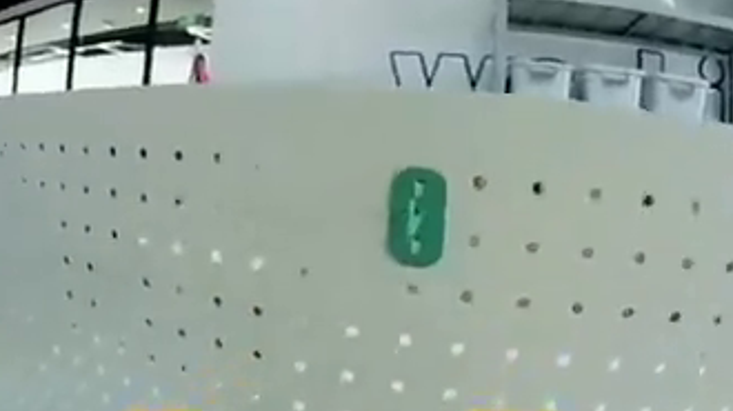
- Not the length, the width: how wide is the green hook at <416, 216> (centimetres)?
- 2.6 cm.
- I want to know how far the white pegboard at <594, 383> is from the camera. [centimetres]
- 18.5 cm.
- The green hook at <416, 216> length (centimetres)?
- 4.4 cm.
- In three-dimensional space, how far apart are the white pegboard at <594, 383> and the green hook at <416, 216> (centimetres)?
- 11.9 cm.
